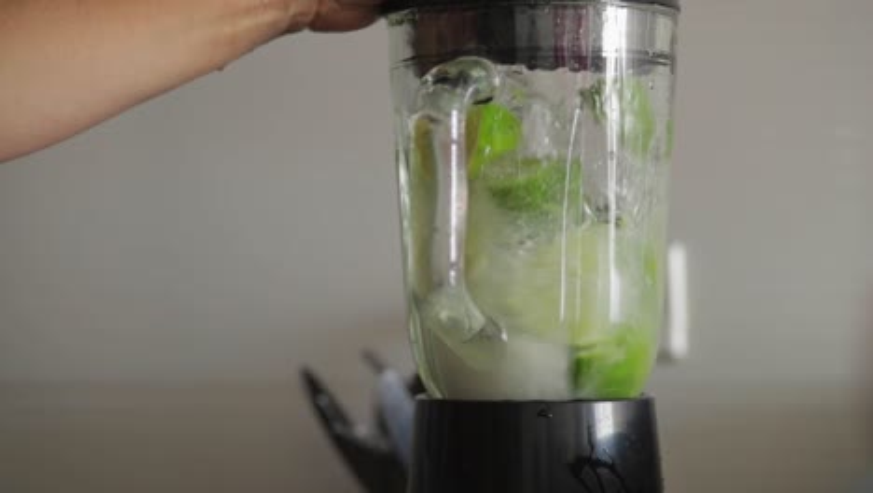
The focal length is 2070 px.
The blender handle at pixel (452, 155) and the green lime piece at pixel (614, 365): distance?
A: 57 centimetres
B: 12 centimetres
C: 123 centimetres
D: 26 centimetres
Answer: B
depth of the blender handle at pixel (452, 155)
A: 46 centimetres
B: 96 centimetres
Answer: B
Say the depth of point (215, 55).
A: 95 centimetres
B: 167 centimetres
C: 294 centimetres
Answer: A
please estimate depth for the green lime piece at pixel (614, 365)
A: 205 centimetres
B: 21 centimetres
C: 45 centimetres
D: 96 centimetres
Answer: D
So how far away from us is point (485, 254) in this picture?
A: 189 centimetres
B: 48 centimetres
C: 95 centimetres
Answer: C
Report the point-to-point distance between point (484, 182) and point (635, 273).
A: 9 centimetres
B: 4 centimetres
C: 18 centimetres
Answer: A
What's the camera depth reading for point (635, 273)?
A: 51 centimetres
B: 98 centimetres
C: 188 centimetres
D: 361 centimetres
Answer: B
